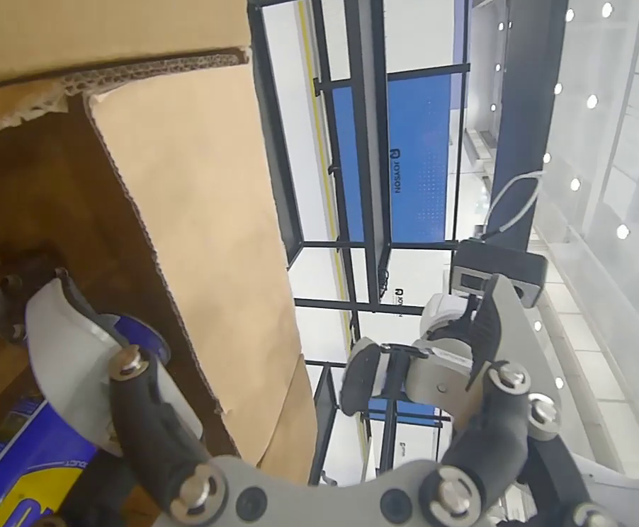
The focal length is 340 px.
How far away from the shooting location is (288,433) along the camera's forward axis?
27.7cm

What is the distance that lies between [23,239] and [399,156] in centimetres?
299.1

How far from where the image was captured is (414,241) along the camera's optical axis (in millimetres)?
3348

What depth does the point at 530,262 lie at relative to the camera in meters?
0.248

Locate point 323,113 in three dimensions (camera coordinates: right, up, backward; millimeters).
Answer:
(34, 1297, -2925)

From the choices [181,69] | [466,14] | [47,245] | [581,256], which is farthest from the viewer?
[581,256]

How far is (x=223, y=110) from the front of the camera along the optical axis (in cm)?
16.7

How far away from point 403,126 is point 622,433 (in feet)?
15.427

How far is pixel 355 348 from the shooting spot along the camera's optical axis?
0.256 meters

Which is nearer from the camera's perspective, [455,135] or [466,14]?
[466,14]

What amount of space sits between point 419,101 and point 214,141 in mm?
2898

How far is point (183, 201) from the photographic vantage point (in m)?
0.141

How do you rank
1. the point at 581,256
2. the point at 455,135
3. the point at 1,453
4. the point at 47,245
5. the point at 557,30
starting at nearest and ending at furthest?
the point at 1,453 → the point at 47,245 → the point at 557,30 → the point at 455,135 → the point at 581,256

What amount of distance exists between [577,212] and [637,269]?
132.5cm

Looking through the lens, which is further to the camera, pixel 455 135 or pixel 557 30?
pixel 455 135

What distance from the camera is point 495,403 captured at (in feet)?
0.237

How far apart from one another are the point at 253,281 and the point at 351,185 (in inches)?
123.03

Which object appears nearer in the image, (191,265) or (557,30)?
(191,265)

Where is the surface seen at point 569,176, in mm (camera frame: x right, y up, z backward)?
(4088, 1435, -5339)

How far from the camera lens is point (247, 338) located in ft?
0.656

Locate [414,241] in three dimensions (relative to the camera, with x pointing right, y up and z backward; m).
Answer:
(0.944, 0.221, -3.348)

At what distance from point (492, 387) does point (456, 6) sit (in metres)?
2.989

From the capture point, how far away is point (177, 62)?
138 mm
